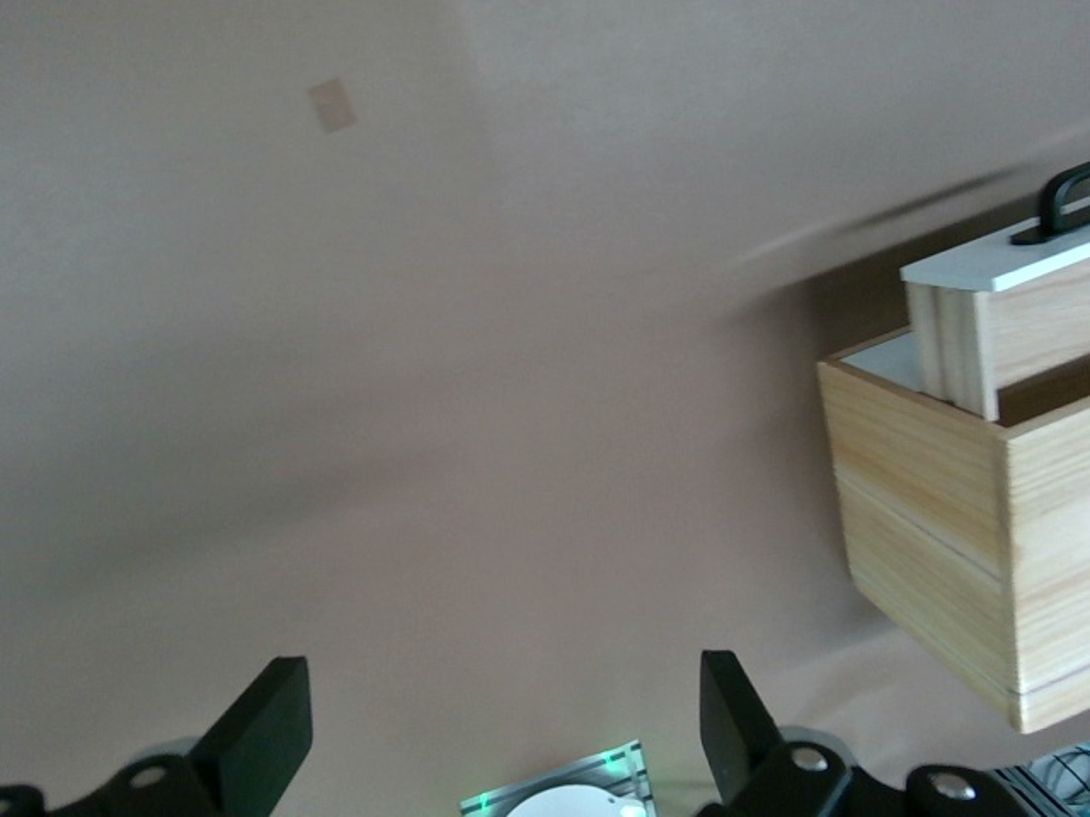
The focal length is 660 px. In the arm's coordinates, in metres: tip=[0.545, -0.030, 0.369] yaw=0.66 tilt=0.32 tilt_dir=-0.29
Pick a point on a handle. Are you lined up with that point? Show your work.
Handle: pixel (1058, 222)
Where the gripper would land: (444, 338)
Error right in the picture ~ 0.374 m
Error up in the picture ~ 0.084 m
Picture right, in the arm's axes = (cos(yaw), sin(yaw)) = (cos(0.66), sin(0.66)) = (0.790, 0.613)
Picture up, in the arm's axes = (-sin(yaw), cos(yaw)) = (-0.613, 0.790)
Move = error right * picture right + error up * picture up = 0.374 * (0.790, 0.613) + 0.084 * (-0.613, 0.790) = (0.244, 0.296) m
New position = tip + move = (0.545, -0.030) + (0.244, 0.296) = (0.789, 0.266) m
Distance to move = sqrt(0.244**2 + 0.296**2) = 0.384 m
Lined up (within 0.02 m)? 0.384 >= 0.02, so no
